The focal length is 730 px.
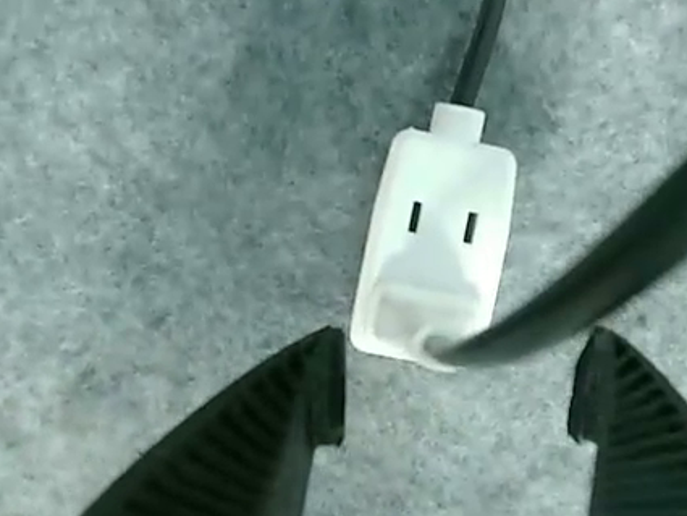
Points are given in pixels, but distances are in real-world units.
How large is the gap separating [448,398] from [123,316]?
7.8cm

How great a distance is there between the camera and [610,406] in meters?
0.108

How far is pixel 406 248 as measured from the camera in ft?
0.489

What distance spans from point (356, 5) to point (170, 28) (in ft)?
0.141

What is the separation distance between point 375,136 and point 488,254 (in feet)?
0.133

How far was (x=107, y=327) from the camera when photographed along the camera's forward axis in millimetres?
176

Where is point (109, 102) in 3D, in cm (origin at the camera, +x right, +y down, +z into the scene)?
(-5.4, -3.6, 17.1)

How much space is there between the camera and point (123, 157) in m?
0.172

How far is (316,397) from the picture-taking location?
116 millimetres

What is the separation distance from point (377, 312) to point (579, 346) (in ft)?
0.167

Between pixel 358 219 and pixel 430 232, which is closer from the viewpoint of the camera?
pixel 430 232

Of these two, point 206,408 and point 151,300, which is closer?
point 206,408

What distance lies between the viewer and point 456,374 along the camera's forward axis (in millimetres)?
170

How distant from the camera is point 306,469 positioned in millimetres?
115

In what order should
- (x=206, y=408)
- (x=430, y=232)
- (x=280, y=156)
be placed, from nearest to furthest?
(x=206, y=408) < (x=430, y=232) < (x=280, y=156)

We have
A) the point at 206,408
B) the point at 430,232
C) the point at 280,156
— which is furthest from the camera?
the point at 280,156

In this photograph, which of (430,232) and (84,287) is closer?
(430,232)

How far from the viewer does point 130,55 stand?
17.0cm

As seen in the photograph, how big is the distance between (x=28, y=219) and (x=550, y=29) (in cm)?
12.8

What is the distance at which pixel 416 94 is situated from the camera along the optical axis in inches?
6.54

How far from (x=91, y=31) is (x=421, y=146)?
0.082m

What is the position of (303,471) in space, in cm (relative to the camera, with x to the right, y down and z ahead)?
(-0.6, 3.2, 11.2)

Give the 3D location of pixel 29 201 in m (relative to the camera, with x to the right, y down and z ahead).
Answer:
(-0.072, -0.013, 0.175)
